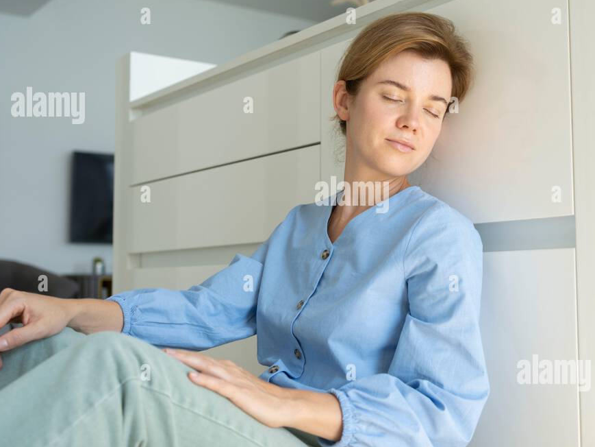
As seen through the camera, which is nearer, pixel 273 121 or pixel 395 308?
pixel 395 308

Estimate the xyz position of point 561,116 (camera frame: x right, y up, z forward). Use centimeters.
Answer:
(47, 19, 144)

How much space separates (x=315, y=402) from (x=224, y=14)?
7.38m

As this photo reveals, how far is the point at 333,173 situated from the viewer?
2.06m

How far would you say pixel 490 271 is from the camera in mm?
1560

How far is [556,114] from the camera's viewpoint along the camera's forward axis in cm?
145

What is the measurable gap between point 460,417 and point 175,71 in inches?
94.8

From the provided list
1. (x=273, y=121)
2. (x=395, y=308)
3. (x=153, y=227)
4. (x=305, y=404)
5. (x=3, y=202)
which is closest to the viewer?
(x=305, y=404)

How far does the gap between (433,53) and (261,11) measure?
711 cm

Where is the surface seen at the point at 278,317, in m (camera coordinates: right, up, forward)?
(-0.04, -0.17, 1.54)

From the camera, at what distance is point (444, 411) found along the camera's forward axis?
1179 mm

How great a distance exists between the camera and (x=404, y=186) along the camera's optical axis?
161 cm

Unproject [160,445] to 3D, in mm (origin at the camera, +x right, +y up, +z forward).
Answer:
(-171, -277, 1043)

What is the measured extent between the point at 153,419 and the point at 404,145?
2.40ft

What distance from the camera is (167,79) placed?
10.8 ft

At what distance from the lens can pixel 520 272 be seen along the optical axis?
1491 millimetres

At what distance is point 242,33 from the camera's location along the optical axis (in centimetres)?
820

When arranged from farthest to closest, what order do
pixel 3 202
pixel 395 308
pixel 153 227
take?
pixel 3 202, pixel 153 227, pixel 395 308

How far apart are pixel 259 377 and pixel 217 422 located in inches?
14.5

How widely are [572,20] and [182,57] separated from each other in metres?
6.68

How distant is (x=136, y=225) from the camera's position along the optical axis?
305 centimetres

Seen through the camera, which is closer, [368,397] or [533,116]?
[368,397]

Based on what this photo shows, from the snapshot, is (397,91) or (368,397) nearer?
(368,397)
